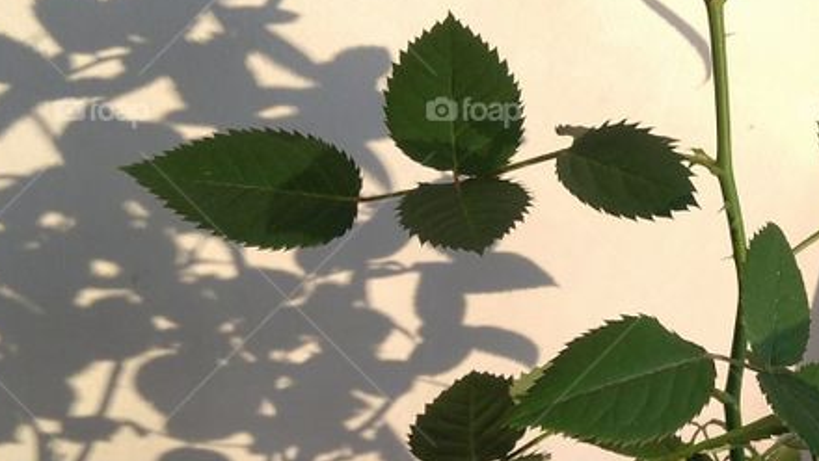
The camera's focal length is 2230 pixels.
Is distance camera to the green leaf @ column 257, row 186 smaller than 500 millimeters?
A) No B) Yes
B)
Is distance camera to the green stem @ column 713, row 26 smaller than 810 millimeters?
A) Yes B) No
A)
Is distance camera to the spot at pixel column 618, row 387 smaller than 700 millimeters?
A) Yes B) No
A)
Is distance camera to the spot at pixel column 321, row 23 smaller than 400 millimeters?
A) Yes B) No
B)
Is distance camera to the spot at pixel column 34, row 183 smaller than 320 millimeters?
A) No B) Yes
A)
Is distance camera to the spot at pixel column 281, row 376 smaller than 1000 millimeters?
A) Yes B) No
A)
